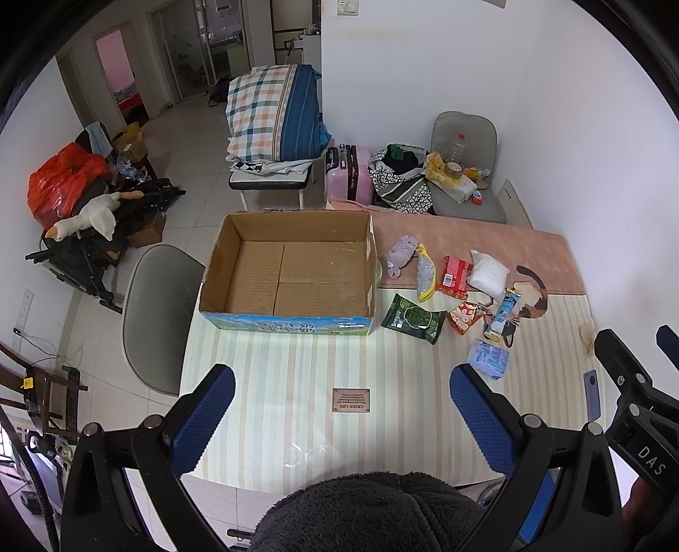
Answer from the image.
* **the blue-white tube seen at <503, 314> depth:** 517mm.
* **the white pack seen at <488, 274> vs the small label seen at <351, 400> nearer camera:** The small label.
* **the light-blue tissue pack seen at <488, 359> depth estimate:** 460mm.
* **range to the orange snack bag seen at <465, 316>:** 523mm.
